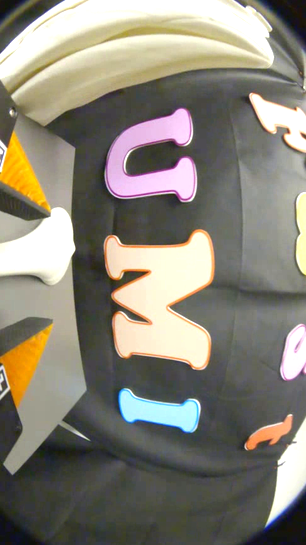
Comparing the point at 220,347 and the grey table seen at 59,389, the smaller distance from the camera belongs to the grey table seen at 59,389.
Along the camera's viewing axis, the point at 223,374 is forty-six centimetres out.
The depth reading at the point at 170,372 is fifty centimetres.
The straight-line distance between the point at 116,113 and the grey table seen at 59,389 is seventy-five centimetres.
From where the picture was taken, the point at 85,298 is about fifty-five centimetres away.
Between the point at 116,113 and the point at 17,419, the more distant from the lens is the point at 116,113.
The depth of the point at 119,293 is fifty-two centimetres.
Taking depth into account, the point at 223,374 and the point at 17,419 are fifty-four centimetres apart.
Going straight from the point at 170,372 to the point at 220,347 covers seventeen centimetres.
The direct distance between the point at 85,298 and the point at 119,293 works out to thirteen centimetres.
